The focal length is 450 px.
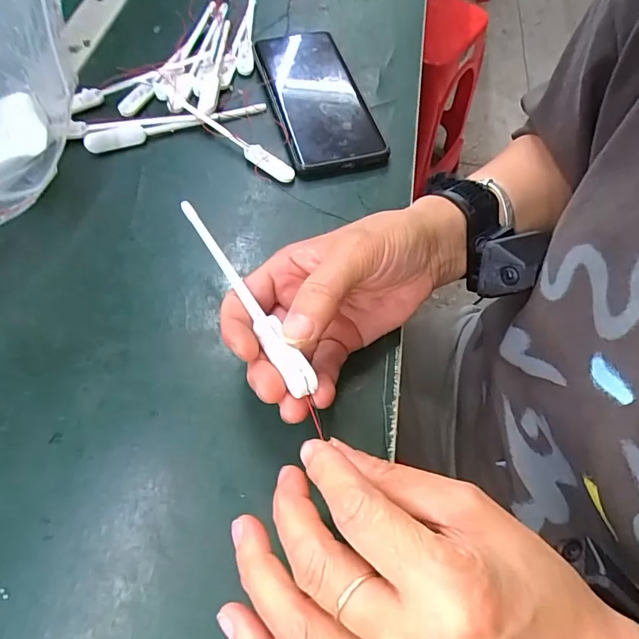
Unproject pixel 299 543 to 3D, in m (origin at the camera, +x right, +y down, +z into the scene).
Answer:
(-0.007, 0.081, 0.163)

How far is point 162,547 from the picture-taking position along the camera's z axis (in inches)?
8.87

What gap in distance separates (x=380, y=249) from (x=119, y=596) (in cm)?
20.9

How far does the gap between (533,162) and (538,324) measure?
0.436 ft

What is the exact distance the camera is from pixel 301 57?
39.5 cm

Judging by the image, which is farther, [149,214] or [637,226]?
[149,214]

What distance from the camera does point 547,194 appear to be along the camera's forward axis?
32.2 centimetres

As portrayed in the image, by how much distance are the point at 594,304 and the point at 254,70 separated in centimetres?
34.3

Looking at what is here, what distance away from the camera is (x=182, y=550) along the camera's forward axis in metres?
0.226

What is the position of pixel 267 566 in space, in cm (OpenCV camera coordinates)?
(-1.9, 9.2, 16.9)

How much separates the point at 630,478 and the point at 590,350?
6.4 centimetres

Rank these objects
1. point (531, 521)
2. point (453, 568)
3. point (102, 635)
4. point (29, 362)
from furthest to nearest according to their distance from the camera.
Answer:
point (531, 521) > point (29, 362) > point (102, 635) > point (453, 568)

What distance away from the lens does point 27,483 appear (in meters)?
0.238

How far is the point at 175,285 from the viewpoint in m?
0.300

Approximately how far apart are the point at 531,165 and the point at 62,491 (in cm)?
35.9

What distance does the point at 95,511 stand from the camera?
9.12 inches

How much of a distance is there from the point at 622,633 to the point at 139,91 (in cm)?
45.4

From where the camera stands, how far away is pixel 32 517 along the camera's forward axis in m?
0.230

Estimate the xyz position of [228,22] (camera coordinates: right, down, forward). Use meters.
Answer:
(-0.086, -0.280, 0.427)

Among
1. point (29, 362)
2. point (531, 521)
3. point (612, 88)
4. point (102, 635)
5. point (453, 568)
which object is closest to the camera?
point (453, 568)

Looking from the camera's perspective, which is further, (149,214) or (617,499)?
(149,214)

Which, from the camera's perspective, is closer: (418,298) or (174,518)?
(174,518)

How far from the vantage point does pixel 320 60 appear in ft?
1.299
